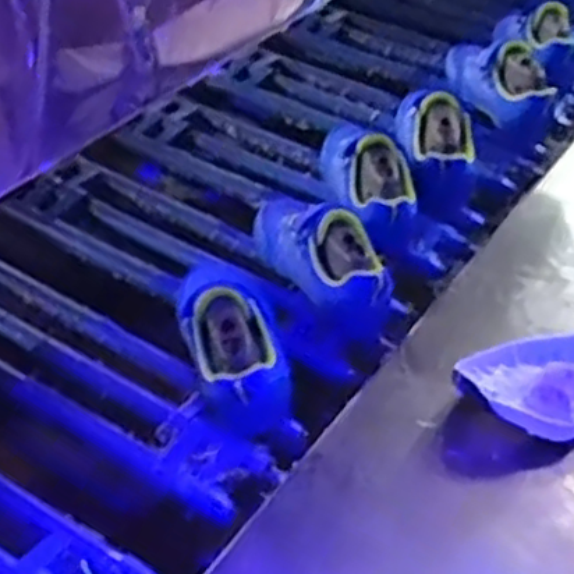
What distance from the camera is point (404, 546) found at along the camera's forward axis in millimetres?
502

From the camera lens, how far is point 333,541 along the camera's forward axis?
502 millimetres

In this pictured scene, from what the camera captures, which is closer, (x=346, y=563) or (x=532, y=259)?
(x=346, y=563)

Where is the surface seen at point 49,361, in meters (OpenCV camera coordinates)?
(-0.172, 0.054, 0.659)

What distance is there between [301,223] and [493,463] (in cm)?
23.1

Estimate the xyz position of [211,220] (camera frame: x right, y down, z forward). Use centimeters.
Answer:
(-6.4, -5.7, 76.5)

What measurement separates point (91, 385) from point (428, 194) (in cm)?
32.5

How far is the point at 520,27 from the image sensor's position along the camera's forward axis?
95.2cm

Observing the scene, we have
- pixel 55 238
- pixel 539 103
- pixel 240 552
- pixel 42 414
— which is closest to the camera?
pixel 240 552

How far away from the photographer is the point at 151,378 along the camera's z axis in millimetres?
655

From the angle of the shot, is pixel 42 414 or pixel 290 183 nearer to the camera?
pixel 42 414

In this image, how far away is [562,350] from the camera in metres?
0.589

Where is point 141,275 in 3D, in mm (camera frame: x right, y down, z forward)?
(-117, -10, 725)

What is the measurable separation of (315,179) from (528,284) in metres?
0.240

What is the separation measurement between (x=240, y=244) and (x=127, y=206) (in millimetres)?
112

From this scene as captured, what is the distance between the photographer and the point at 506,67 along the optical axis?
853 millimetres

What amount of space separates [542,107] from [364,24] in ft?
0.920

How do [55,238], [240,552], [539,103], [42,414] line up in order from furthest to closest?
1. [539,103]
2. [55,238]
3. [42,414]
4. [240,552]

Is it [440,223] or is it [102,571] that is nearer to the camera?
[102,571]

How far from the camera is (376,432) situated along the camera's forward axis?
1.826ft

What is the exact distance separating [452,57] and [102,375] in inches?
20.46

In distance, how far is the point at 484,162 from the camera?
32.74 inches

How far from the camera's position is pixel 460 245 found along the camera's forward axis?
0.746 m
